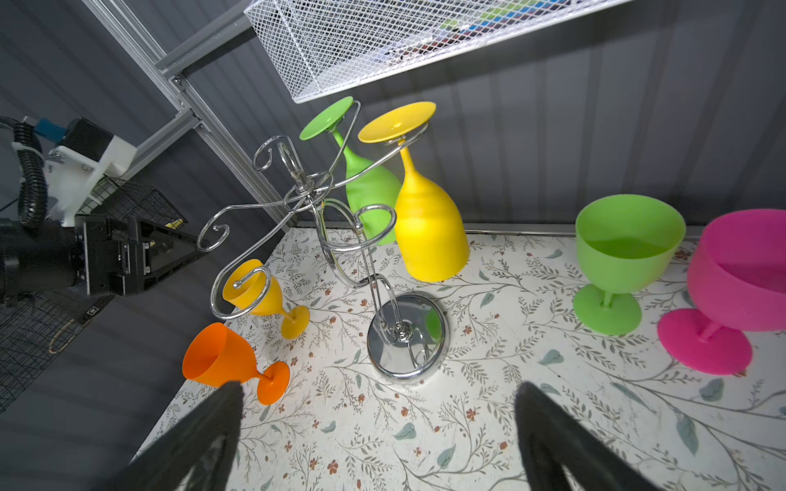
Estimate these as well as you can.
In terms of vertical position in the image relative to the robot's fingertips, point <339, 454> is further down.
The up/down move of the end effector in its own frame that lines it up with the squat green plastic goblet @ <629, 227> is 4.2 cm down.
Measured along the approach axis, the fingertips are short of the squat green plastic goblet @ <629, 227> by 22.1 cm.
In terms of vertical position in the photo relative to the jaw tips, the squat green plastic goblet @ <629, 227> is further up.
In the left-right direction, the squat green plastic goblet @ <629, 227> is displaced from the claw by 28.9 cm to the right.
